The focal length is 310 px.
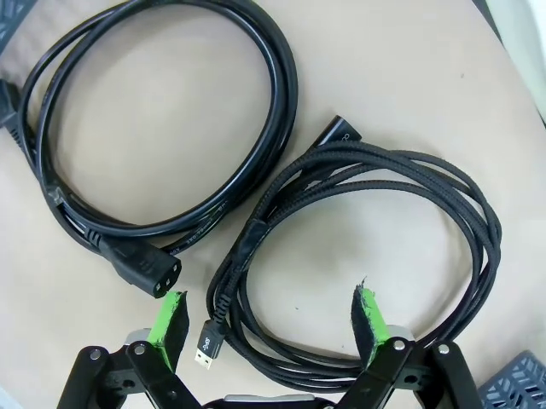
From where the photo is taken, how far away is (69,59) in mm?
126

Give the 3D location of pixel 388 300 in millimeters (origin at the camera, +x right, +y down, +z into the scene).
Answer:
(74, 57, 183)

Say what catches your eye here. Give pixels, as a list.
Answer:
- smooth cable [288, 89]
- braided cable [478, 213]

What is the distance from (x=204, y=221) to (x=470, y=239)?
15.0 cm

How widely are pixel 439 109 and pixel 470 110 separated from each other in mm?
23

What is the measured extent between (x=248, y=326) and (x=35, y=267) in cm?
16.4

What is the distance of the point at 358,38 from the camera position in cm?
14.1

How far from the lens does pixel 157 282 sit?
139mm

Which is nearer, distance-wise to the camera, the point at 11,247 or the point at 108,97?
the point at 108,97

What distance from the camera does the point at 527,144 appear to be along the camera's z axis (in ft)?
0.505

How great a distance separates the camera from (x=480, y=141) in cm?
15.5

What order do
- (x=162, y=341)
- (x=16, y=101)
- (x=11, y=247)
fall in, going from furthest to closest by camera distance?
(x=11, y=247) → (x=16, y=101) → (x=162, y=341)

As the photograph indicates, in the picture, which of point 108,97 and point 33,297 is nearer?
point 108,97

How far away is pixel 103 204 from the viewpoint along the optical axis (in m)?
0.165

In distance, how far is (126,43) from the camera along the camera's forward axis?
140mm

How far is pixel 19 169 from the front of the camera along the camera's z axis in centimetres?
15.8

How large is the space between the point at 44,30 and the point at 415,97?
233mm

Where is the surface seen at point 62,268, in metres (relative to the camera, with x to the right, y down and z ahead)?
(-0.147, 0.040, 0.177)
